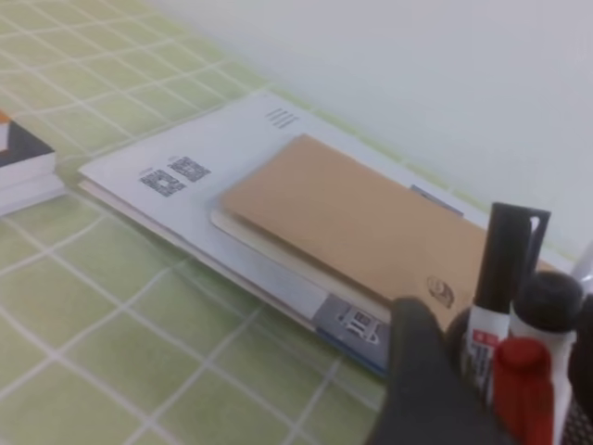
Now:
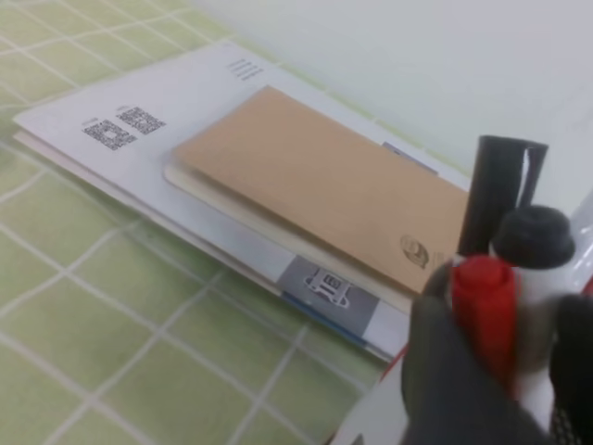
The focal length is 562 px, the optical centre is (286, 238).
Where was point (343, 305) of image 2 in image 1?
[372, 341]
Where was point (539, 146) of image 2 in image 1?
[543, 213]
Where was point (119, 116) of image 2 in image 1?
[171, 165]
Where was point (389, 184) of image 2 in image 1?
[416, 226]
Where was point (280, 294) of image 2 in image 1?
[314, 330]
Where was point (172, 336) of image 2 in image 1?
[218, 367]
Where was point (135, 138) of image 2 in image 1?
[184, 186]
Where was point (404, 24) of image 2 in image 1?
[431, 74]
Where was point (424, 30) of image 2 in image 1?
[450, 79]
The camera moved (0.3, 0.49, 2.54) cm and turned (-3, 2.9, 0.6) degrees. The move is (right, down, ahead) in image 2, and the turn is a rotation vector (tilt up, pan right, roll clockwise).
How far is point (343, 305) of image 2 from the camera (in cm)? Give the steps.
Match in image 1: (372, 341)
Lens distortion: small
Without the rotation = (372, 341) rotated by (3, -2.9, -0.6) degrees = (343, 310)
Disparity in y = 310 − 305 = 5 px, too small to triangulate
Depth by eye ≈ 24.8 cm
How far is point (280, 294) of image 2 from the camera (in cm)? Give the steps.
Match in image 1: (314, 330)
Lens distortion: small
Without the rotation = (314, 330) rotated by (3, -2.9, -0.6) degrees = (286, 300)
Disparity in x = 286 − 280 = 6 px, too small to triangulate
Depth by eye ≈ 24.6 cm
